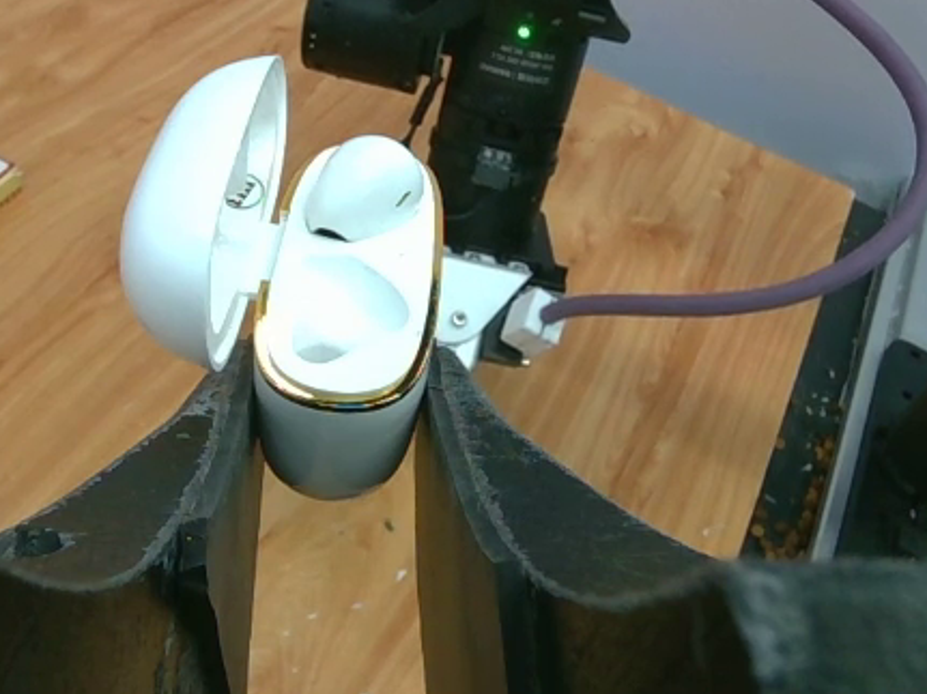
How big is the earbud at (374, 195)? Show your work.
True size: about 1.4 cm
Edges: (323, 170), (411, 214)
Size in pixels = sqrt((411 - 323)^2 + (214 - 170)^2) = 98 px
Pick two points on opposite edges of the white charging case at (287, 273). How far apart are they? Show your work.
True size: about 4.3 cm
Edges: (142, 170), (427, 374)
Size in pixels = sqrt((427 - 142)^2 + (374 - 170)^2) = 350 px
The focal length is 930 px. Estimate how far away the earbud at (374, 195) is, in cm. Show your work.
Distance = focal length * true size / size in pixels = 930 * 1.4 / 98 = 13.3 cm
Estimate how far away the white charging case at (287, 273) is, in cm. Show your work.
Distance = focal length * true size / size in pixels = 930 * 4.3 / 350 = 11.4 cm
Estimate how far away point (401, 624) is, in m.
0.417
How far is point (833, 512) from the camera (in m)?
0.496
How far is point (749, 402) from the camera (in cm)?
54.2
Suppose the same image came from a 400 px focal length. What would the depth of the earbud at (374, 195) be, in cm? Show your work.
Distance = focal length * true size / size in pixels = 400 * 1.4 / 98 = 5.7 cm
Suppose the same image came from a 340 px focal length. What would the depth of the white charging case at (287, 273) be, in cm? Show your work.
Distance = focal length * true size / size in pixels = 340 * 4.3 / 350 = 4.2 cm
